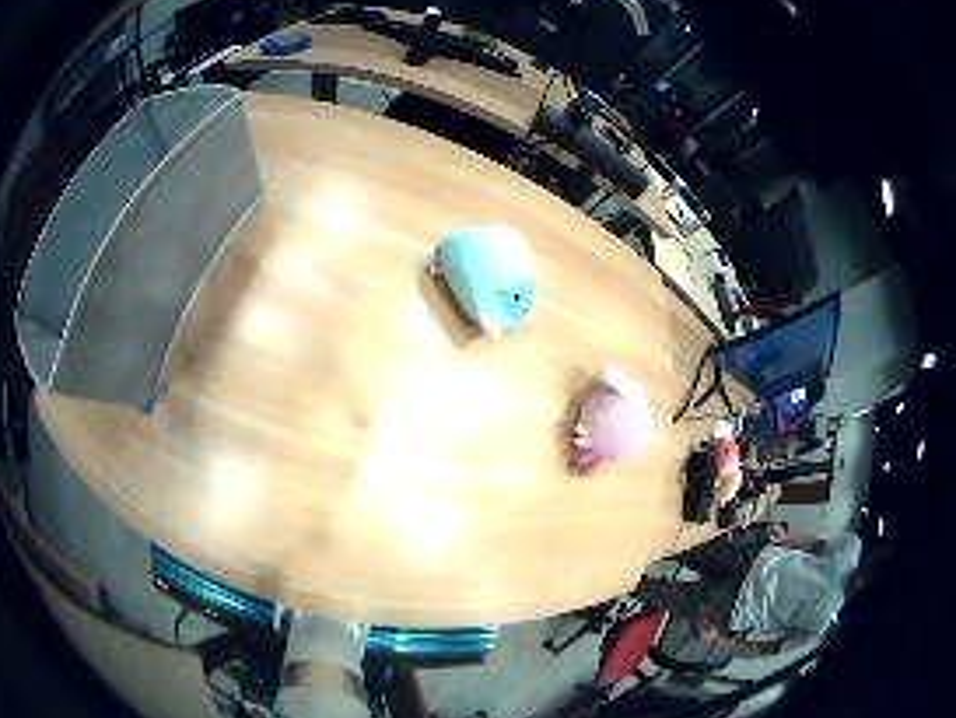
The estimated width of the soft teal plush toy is 12 cm.
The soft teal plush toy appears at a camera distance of 27 cm.
